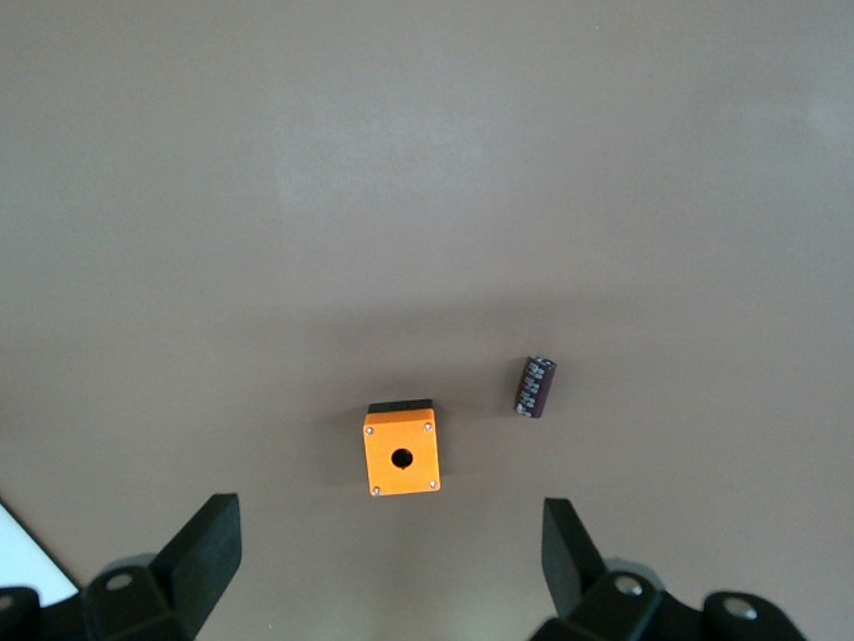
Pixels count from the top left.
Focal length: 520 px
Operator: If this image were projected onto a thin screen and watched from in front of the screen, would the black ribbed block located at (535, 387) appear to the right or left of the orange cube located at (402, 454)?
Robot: Right
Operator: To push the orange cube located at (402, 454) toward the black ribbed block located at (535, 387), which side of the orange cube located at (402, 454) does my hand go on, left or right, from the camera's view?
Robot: Left
